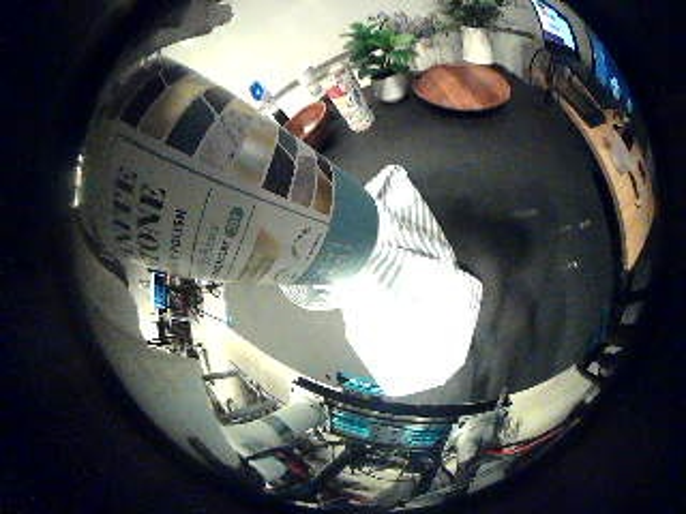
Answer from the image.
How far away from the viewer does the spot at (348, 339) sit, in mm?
228 millimeters

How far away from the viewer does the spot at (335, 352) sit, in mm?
245 millimeters

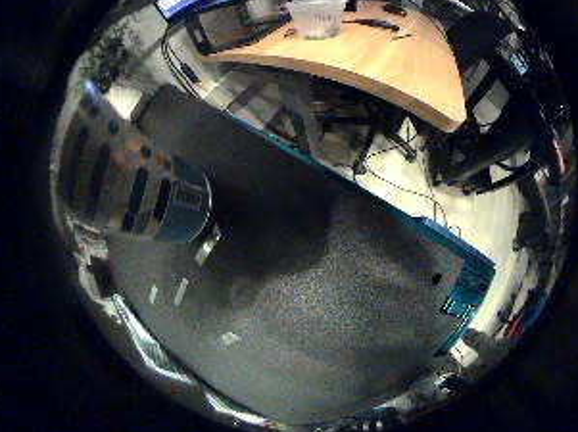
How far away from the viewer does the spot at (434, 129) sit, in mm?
553 millimeters

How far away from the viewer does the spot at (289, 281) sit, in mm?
99 millimeters

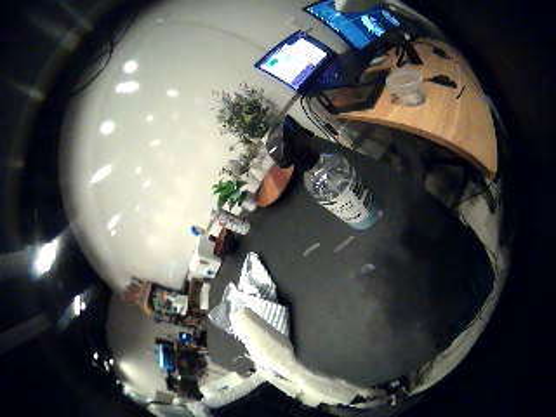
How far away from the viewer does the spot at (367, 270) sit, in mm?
178 millimeters

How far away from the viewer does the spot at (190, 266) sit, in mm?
715 millimeters

